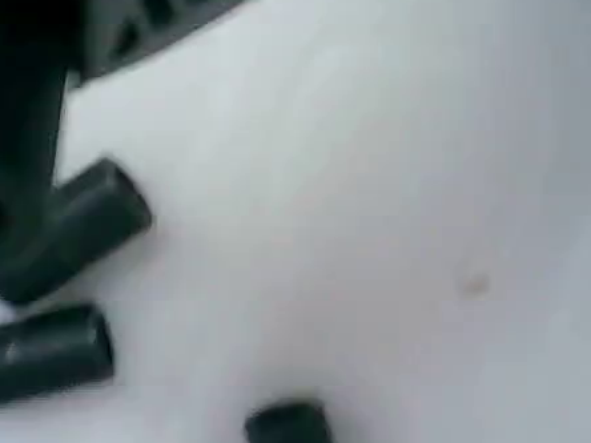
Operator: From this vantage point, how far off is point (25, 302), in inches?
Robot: about 10.5 inches
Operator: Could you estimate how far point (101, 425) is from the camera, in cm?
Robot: about 26.1 centimetres
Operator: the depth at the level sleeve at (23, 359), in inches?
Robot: about 9.6 inches
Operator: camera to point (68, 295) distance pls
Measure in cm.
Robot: about 27.7 centimetres
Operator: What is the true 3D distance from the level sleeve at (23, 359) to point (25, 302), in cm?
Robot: about 3.2 centimetres
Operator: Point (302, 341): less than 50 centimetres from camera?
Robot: yes
